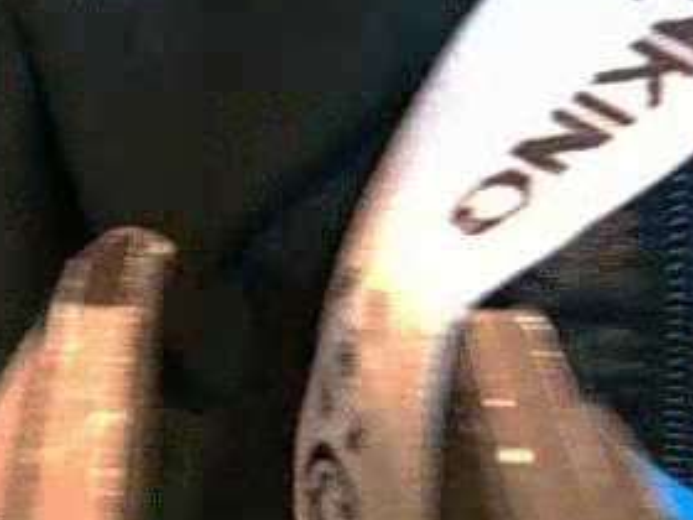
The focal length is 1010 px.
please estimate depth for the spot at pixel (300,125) It's 10.2 cm away.
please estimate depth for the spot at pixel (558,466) It's 7.5 cm away.
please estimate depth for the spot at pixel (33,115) It's 11.8 cm away.
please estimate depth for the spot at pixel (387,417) It's 8.6 cm away.
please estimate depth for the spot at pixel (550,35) It's 9.1 cm away.
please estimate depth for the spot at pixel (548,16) It's 9.2 cm away.
